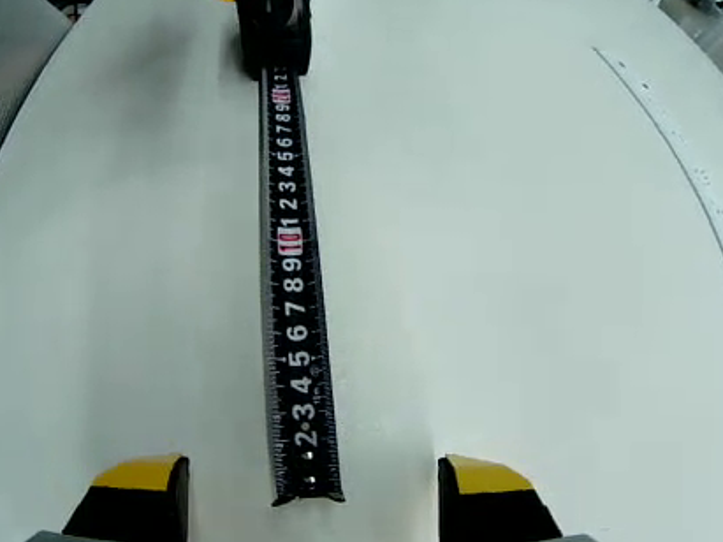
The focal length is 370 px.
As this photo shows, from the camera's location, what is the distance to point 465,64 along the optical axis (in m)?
0.240

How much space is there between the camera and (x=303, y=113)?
0.622 feet

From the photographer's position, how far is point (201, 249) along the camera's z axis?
165mm

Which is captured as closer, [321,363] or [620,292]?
[321,363]

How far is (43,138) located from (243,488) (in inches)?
11.00

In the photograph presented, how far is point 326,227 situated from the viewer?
0.174 m

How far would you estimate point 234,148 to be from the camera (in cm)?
19.0

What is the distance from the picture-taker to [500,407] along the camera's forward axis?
147 mm

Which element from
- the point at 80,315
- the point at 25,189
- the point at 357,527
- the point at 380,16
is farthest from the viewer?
the point at 380,16

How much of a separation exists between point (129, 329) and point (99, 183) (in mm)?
98

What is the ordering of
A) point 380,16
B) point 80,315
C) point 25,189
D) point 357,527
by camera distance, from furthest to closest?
point 380,16, point 25,189, point 80,315, point 357,527

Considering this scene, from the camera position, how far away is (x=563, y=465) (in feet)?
0.451

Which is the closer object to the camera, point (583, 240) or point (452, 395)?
point (452, 395)

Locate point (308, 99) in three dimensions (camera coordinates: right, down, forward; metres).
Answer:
(-0.029, -0.105, 0.209)

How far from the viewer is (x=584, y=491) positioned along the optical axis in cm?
13.2

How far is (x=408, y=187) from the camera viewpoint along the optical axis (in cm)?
18.7

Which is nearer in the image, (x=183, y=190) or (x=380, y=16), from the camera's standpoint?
(x=183, y=190)

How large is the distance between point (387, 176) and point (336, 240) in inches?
1.81

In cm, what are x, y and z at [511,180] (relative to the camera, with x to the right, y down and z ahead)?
(8.6, -5.1, 19.6)

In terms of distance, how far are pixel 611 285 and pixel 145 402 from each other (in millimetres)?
242

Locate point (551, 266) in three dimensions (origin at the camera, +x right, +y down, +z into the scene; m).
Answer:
(0.099, -0.003, 0.176)

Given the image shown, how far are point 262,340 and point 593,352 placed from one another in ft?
0.525

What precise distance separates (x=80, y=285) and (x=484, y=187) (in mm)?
220
